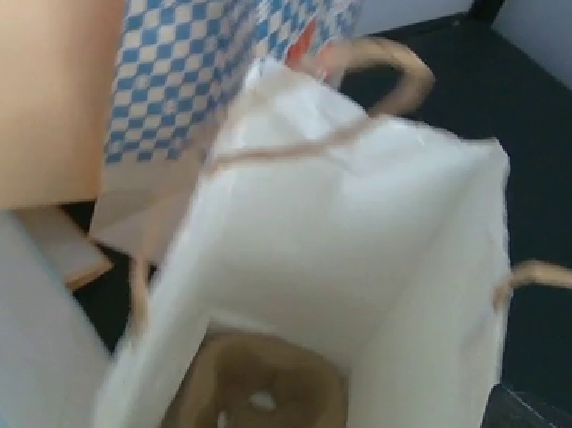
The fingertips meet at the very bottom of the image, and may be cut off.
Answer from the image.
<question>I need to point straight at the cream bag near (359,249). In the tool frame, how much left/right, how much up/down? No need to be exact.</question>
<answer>8 cm to the right, then 8 cm down.</answer>
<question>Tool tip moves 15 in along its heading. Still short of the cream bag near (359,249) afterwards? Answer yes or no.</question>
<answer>No.</answer>
